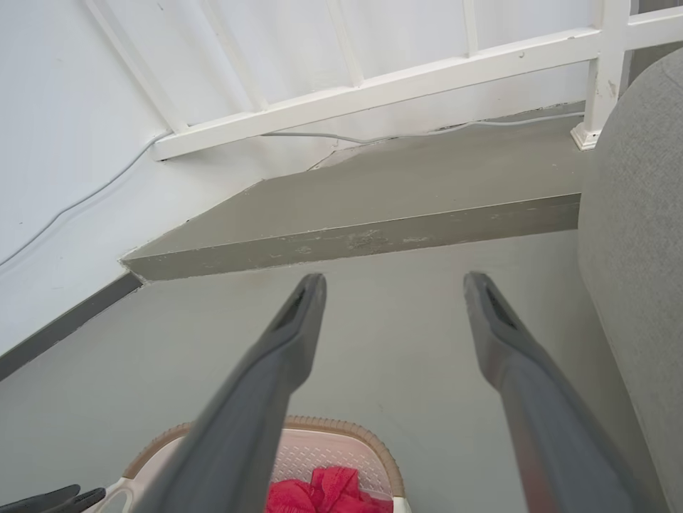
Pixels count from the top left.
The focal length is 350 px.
> Camera distance of the surface at (129, 147)?
75.1 centimetres
> Find the real distance, not the image one, between the surface at (515, 83) and the surface at (263, 257).
65.2 centimetres
> In this image, is the surface at (364, 292) over 100 centimetres away from the camera? (Y/N)
N
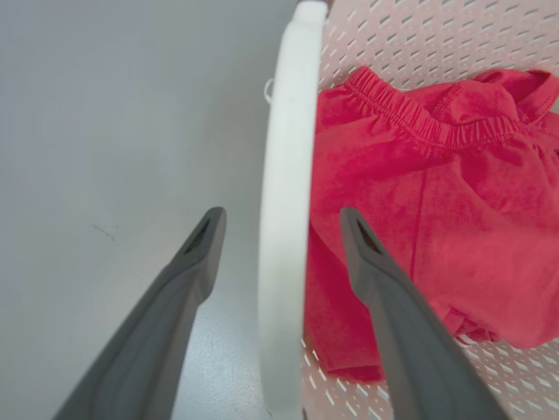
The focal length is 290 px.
> Camera distance of the surface at (85, 48)?
19.0 centimetres
> Find the real distance, not the image one, between the surface at (446, 149) and the surface at (151, 204).
19.4 centimetres
> In this image, is the surface at (446, 149) over 36 centimetres away from the camera? (Y/N)
N
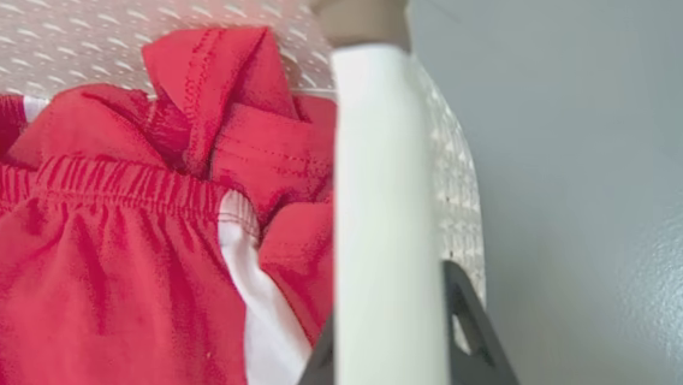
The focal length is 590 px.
> Camera distance of the surface at (312, 166)?
17.2 centimetres
> Find the real distance, not the image one, between the surface at (312, 166) and the surface at (526, 286).
7.8 centimetres
> In this image, is the surface at (49, 259) over 7.7 centimetres away from the camera? (Y/N)
Y
